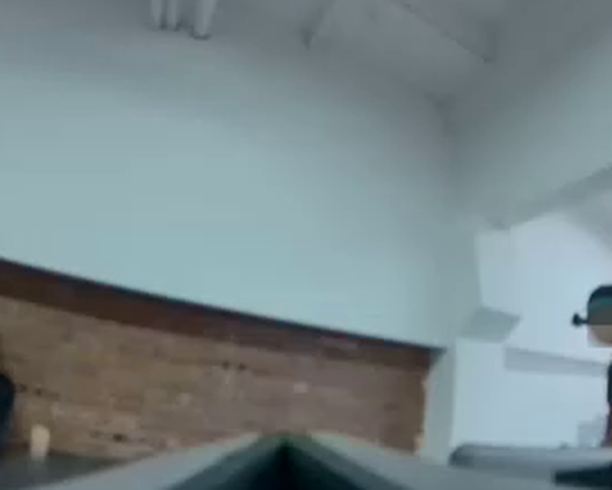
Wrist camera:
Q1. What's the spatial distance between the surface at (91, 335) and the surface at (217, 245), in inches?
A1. Estimated: 23.3 in.

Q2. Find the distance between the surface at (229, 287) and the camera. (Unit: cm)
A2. The depth is 124.7 cm.

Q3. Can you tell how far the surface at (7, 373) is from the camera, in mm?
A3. Depth: 909 mm.

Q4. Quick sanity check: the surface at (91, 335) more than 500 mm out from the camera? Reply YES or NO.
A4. YES

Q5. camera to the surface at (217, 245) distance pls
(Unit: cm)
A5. Roughly 127.7 cm.

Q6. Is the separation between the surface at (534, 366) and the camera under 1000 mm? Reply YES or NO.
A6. NO

